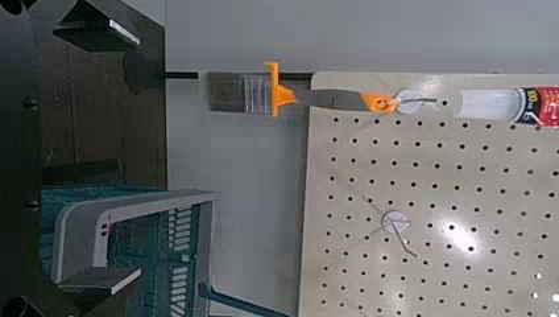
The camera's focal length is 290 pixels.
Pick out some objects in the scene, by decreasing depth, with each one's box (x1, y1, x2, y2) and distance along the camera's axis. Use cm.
1. metal pegboard hook: [381, 210, 419, 258], 41.8 cm
2. white pegboard: [299, 73, 559, 317], 41.0 cm
3. metal pegboard hook: [396, 90, 439, 115], 36.2 cm

